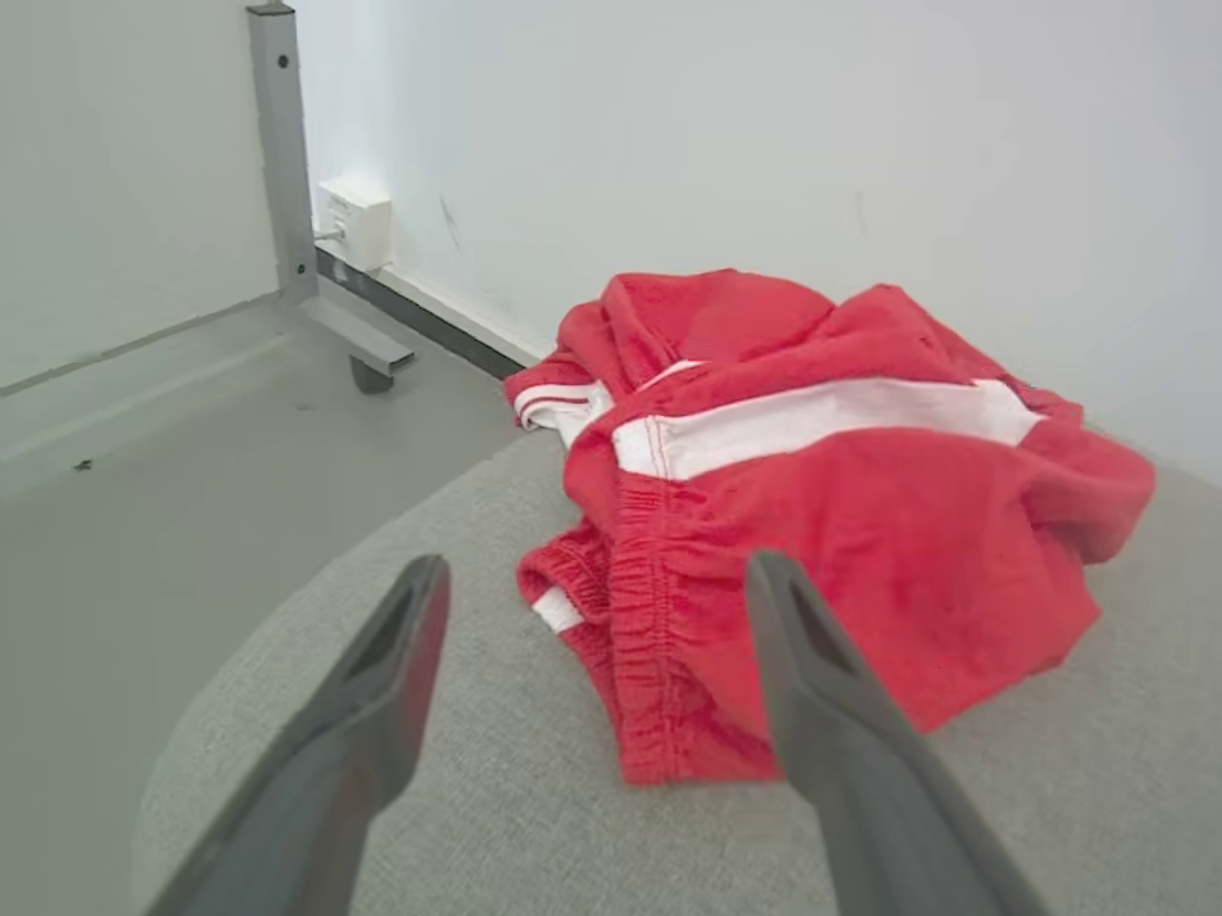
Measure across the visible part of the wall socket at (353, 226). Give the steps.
Real size ≈ 10.3 cm
Edge pixels: (353, 179), (353, 266)
Apparent size = 266 - 179 = 87 px
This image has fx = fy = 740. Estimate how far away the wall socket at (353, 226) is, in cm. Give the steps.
Depth = focal length × real size / apparent size = 740 × 10.3 / 87 = 87.6 cm
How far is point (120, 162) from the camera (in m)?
0.658
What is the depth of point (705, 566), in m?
0.215
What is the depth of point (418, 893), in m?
0.210
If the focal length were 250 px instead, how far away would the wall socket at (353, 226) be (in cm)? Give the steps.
Depth = focal length × real size / apparent size = 250 × 10.3 / 87 = 29.6 cm
